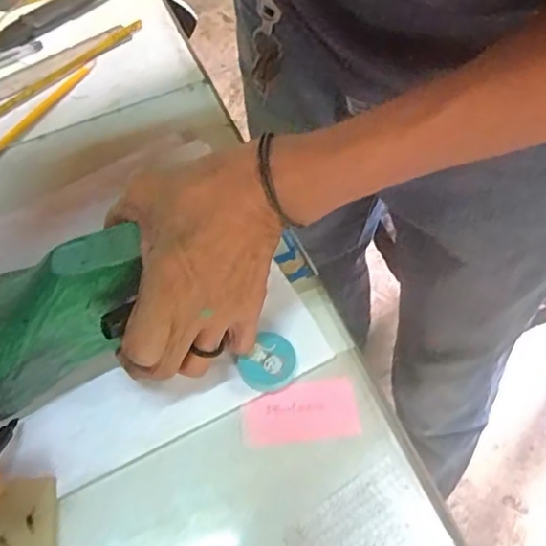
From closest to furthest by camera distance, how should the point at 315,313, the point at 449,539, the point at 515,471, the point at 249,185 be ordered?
the point at 249,185
the point at 449,539
the point at 315,313
the point at 515,471

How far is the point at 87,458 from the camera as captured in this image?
0.377 meters

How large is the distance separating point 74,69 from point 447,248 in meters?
0.380

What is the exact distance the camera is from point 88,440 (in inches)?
15.02

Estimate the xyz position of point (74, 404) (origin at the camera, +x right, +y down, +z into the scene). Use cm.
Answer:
(-13.3, 8.8, 39.2)

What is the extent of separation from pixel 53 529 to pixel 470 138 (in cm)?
32.0

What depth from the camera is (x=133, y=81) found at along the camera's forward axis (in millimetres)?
547

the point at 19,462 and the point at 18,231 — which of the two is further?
the point at 18,231

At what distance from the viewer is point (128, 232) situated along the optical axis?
346 mm

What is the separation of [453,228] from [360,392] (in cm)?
15.8

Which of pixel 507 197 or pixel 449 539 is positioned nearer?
pixel 449 539

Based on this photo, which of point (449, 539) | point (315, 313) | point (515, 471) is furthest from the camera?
point (515, 471)

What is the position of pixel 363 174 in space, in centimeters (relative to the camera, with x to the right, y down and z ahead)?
(4.7, -5.1, 31.1)

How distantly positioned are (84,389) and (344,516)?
0.185 metres

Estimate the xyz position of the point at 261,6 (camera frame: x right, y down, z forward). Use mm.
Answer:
(-9, -197, 432)

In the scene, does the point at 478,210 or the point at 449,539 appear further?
the point at 478,210

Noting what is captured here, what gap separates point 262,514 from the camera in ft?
1.200

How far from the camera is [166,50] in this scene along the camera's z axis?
1.849ft

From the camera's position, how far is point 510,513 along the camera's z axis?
41.51 inches

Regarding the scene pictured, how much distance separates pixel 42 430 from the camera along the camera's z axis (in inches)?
15.05

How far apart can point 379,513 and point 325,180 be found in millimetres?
201

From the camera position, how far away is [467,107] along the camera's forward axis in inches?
10.77

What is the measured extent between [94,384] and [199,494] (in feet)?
0.330
